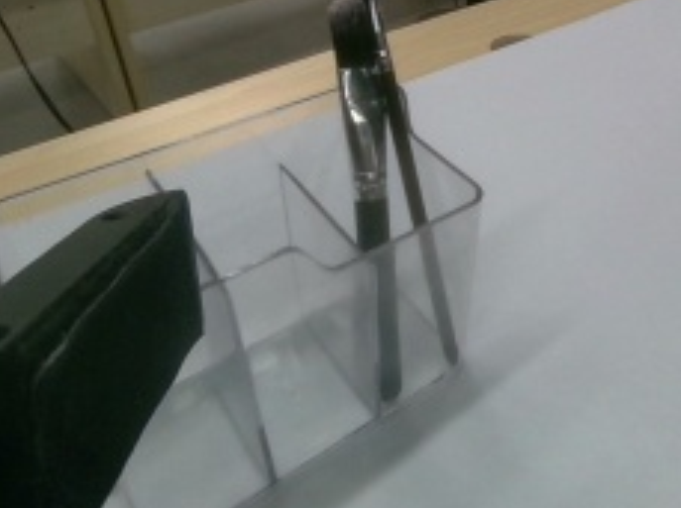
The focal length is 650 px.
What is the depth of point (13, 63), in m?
1.239
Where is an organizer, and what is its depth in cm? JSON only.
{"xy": [272, 399], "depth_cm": 18.4}
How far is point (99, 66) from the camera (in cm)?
142.3
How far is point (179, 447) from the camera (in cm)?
17.2
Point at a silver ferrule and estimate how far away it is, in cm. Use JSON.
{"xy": [358, 87], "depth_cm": 21.5}
